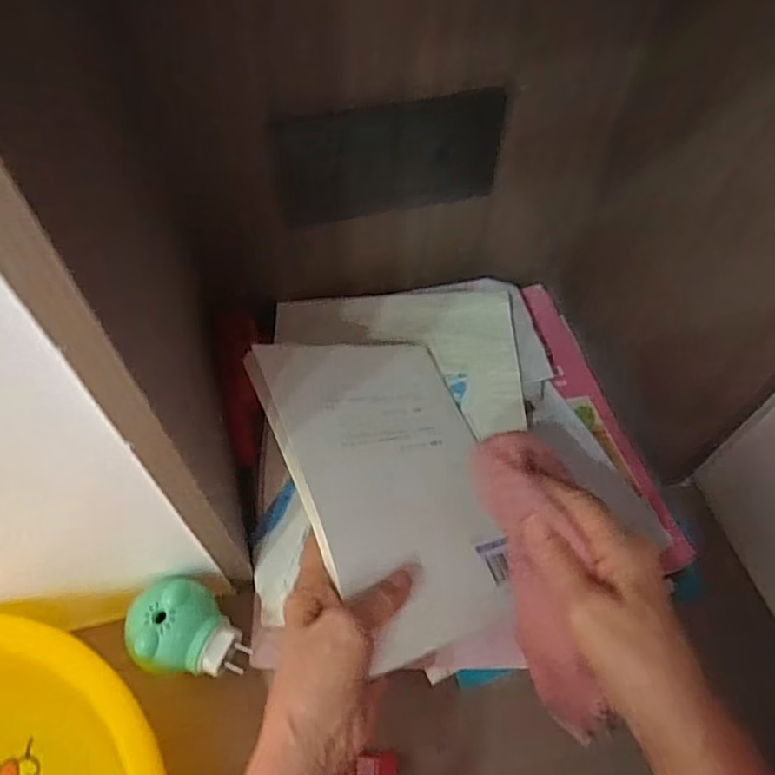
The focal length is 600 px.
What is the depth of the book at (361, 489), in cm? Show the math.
Opposite edges: (290, 345), (404, 667)
Physical size ≈ 23.6 cm
Size in the image = √((404 − 290)² + (667 − 345)²) = 342 px
Depth = focal length × physical size / size in the image = 600 × 23.6 / 342 = 41.4 cm
